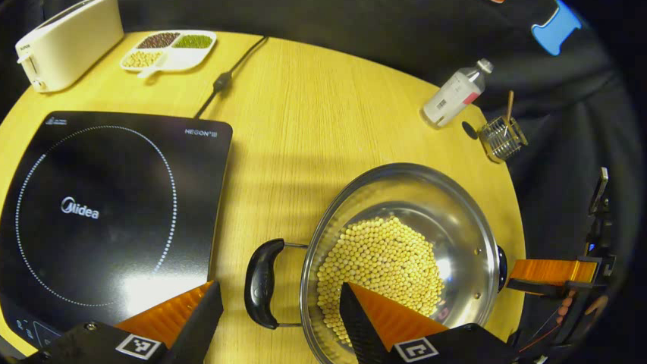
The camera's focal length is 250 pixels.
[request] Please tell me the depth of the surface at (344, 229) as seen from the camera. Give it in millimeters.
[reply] 255mm
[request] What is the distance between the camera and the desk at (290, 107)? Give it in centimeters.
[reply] 33cm
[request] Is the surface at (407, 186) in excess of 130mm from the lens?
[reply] yes
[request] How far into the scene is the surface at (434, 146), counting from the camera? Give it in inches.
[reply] 16in
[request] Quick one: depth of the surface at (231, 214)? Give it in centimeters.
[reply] 23cm
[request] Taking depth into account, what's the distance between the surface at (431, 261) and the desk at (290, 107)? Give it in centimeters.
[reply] 30cm
